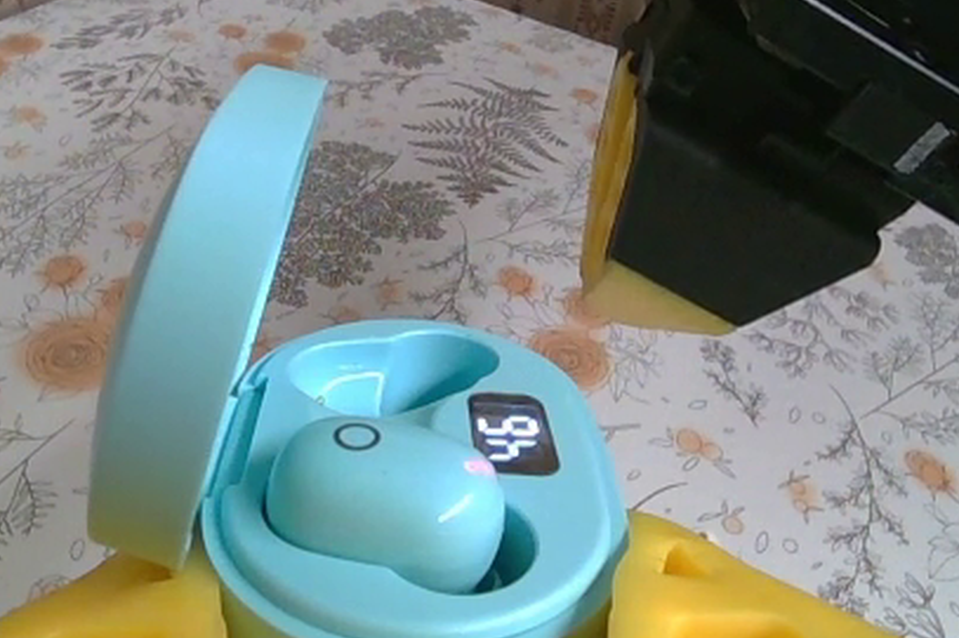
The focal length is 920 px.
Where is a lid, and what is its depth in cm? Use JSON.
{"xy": [203, 314], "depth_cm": 7.1}
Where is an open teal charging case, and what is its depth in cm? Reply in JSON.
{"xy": [413, 620], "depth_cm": 7.1}
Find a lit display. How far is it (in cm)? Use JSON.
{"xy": [512, 434], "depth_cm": 9.4}
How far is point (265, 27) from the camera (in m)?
0.667
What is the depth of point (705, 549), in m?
0.082
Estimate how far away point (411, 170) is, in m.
0.538
